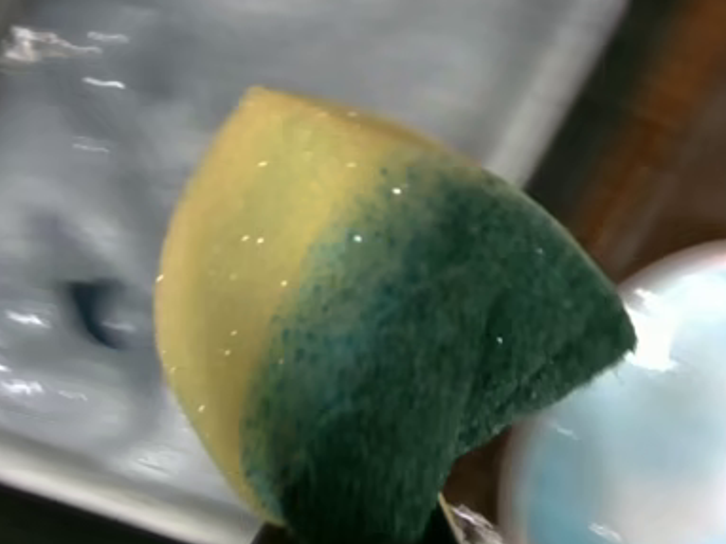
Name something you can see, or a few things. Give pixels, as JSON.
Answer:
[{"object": "sponge", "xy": [380, 342]}]

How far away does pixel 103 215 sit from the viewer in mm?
201

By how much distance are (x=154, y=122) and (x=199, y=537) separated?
157 mm

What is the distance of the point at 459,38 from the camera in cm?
21.3

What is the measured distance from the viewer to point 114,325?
0.211 meters

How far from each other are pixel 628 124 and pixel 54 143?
0.206 m

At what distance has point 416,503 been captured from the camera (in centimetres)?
7.2

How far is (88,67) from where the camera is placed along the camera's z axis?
190 millimetres

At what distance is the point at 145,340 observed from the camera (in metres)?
0.214

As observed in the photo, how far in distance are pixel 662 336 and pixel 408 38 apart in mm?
164

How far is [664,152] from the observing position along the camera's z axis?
0.799 ft

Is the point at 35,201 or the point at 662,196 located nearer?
the point at 35,201

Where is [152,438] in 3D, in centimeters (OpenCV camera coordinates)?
(-7.7, 6.1, 22.4)

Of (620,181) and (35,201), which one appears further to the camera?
(620,181)

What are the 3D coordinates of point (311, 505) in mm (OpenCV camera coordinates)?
(-6, 27, 71)

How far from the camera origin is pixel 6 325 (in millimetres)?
203

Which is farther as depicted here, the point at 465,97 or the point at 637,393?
the point at 637,393
